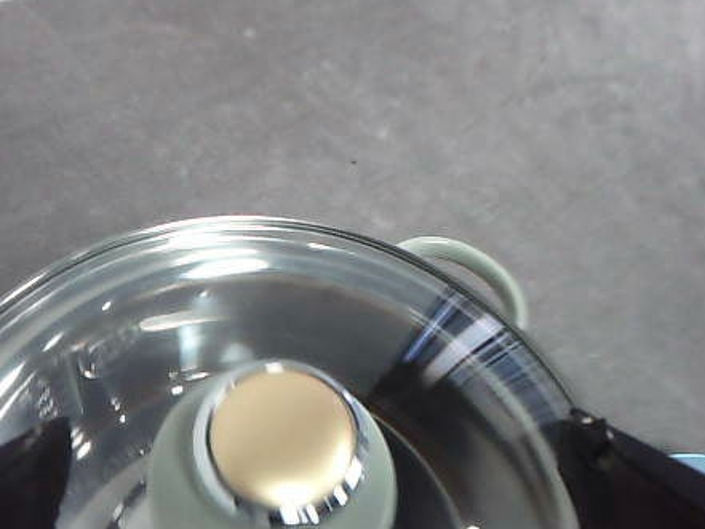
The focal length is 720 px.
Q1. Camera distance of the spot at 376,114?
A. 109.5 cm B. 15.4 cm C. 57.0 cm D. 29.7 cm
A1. C. 57.0 cm

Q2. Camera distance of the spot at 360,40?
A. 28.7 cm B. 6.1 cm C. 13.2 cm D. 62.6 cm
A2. D. 62.6 cm

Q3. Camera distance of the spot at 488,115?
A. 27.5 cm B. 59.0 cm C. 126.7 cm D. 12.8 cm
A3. B. 59.0 cm

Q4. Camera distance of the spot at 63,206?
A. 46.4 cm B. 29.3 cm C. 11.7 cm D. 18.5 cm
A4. A. 46.4 cm

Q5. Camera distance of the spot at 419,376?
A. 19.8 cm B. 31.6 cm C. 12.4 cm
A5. B. 31.6 cm

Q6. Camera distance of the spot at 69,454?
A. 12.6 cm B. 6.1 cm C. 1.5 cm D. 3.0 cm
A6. A. 12.6 cm

